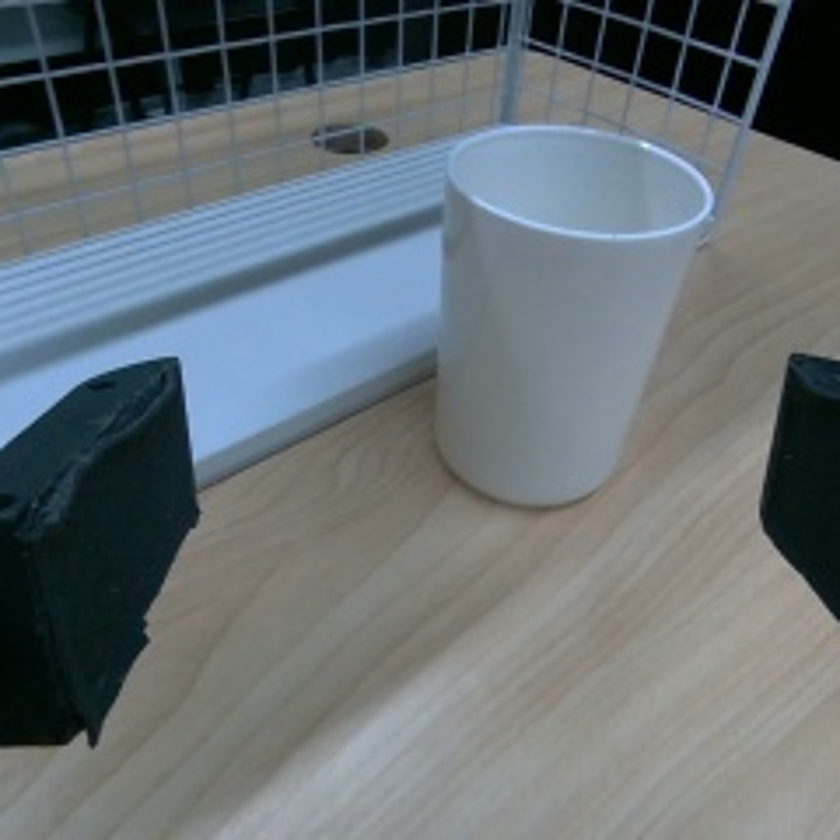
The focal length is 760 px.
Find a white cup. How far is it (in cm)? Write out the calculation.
Location: (575, 204)
Edge pixels: (565, 503), (582, 129)
Apparent span = √((582 − 565)² + (503 − 129)²) = 374 px
Physical span ≈ 11.8 cm
Distance = focal length × physical span / apparent span = 760 × 11.8 / 374 = 24.0 cm
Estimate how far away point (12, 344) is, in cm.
27.2
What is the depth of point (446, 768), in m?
0.186
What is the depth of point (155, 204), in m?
0.393
